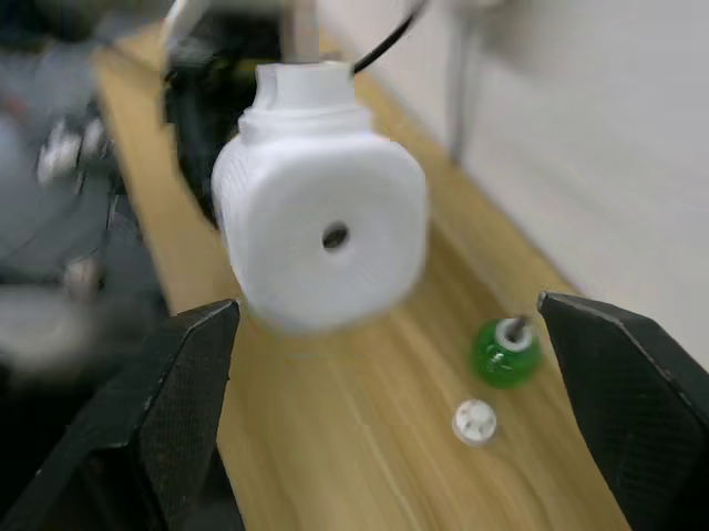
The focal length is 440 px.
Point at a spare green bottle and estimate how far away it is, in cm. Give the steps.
Pixel: (506, 352)
Edge pixels: (471, 357), (540, 350)
Apparent size = √((540 − 471)² + (357 − 350)²) = 69 px
Physical size ≈ 4.7 cm
Distance = focal length × physical size / apparent size = 440 × 4.7 / 69 = 30.0 cm
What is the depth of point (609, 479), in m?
0.076
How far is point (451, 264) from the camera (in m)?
0.362
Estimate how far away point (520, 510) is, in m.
0.268
